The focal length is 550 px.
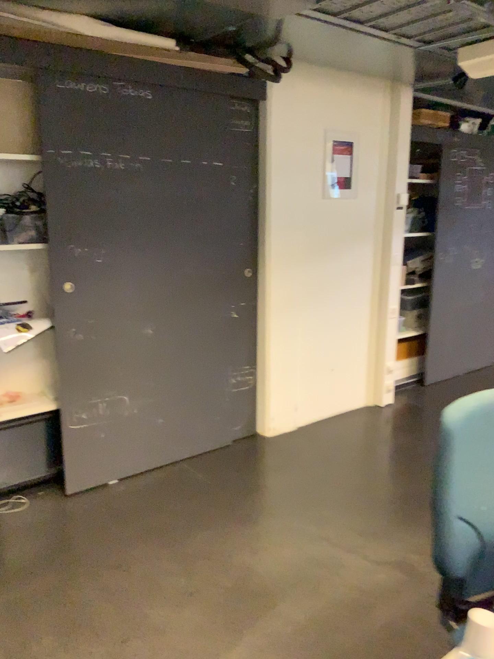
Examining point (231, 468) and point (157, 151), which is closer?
point (157, 151)

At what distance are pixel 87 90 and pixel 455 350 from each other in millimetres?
3637

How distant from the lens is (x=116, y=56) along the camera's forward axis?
2490 millimetres

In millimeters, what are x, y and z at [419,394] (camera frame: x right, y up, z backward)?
(1386, -536, -4453)

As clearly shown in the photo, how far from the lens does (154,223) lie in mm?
2826

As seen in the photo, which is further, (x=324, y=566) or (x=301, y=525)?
(x=301, y=525)

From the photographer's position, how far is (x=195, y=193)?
2943mm

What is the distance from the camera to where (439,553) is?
3.56 ft

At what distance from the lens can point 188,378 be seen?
312cm

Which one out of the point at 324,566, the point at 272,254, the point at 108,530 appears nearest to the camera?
the point at 324,566

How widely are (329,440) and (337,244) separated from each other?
1267 millimetres

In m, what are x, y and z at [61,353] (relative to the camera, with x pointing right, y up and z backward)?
(-0.90, -0.12, -2.65)

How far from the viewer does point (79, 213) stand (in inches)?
102

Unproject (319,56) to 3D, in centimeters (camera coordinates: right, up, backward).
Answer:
(40, 151, -307)

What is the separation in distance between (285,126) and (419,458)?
2.07 meters

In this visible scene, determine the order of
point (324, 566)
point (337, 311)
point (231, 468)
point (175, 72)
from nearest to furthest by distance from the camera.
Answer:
1. point (324, 566)
2. point (175, 72)
3. point (231, 468)
4. point (337, 311)

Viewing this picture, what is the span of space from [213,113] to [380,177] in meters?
1.37

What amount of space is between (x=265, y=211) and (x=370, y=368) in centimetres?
148

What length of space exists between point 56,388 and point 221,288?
41.3 inches

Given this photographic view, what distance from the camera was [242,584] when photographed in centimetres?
213

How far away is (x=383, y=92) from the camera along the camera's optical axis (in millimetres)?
3656

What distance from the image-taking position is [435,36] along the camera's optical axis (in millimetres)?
2352

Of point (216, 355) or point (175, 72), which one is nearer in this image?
point (175, 72)
